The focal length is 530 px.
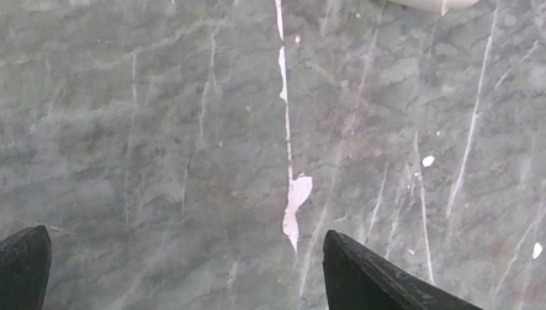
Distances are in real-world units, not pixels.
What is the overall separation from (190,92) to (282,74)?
0.145 feet

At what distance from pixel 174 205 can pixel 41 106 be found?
6.2 centimetres

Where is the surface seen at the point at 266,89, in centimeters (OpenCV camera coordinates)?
(-0.3, -2.7, 22.7)

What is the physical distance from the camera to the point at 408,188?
27.4cm

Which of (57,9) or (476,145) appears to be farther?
(476,145)

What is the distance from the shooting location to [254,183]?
224 mm

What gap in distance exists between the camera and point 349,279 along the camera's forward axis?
128 mm

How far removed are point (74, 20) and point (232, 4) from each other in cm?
6.5

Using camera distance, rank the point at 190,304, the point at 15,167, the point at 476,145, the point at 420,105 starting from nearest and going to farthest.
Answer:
1. the point at 15,167
2. the point at 190,304
3. the point at 420,105
4. the point at 476,145

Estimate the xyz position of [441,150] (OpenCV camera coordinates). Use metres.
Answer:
(0.085, -0.002, 0.286)

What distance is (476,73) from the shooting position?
300mm

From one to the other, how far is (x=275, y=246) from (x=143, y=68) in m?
0.093

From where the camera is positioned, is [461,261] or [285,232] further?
[461,261]

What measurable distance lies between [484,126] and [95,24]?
0.215 metres

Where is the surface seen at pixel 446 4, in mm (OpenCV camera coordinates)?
(72, -63, 236)

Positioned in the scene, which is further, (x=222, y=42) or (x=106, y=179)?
(x=222, y=42)

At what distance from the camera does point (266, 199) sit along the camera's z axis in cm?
22.8

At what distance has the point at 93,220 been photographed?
0.187 metres

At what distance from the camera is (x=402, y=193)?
0.271 meters

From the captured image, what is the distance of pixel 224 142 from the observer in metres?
0.217

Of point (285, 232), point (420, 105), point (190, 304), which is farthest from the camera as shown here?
point (420, 105)

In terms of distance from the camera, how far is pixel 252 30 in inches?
8.78
